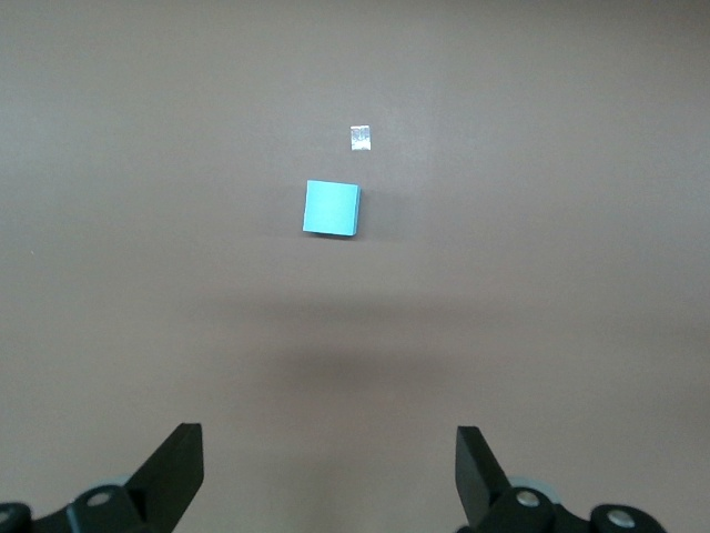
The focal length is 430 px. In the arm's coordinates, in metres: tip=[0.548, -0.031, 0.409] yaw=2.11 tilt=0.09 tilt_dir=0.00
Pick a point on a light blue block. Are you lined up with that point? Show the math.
Light blue block: pixel (331, 202)
Spot straight below the gripper: (365, 264)
Gap right in the picture ≈ -0.040 m
Gap up in the picture ≈ 0.085 m
Picture right, in the arm's axes = (cos(yaw), sin(yaw)) = (cos(2.11), sin(2.11)) = (-0.513, 0.858)
Picture up, in the arm's axes = (-sin(yaw), cos(yaw)) = (-0.858, -0.513)
Move = gap right × picture right + gap up × picture up = -0.040 × (-0.513, 0.858) + 0.085 × (-0.858, -0.513) = (-0.052, -0.078) m
Goal = tip + move = (0.548, -0.031) + (-0.052, -0.078) = (0.496, -0.109) m
Length of the move = √((-0.052)² + (-0.078)²) = 0.094 m
Lined up (within 0.02 m)? 0.094 ≥ 0.02, so no
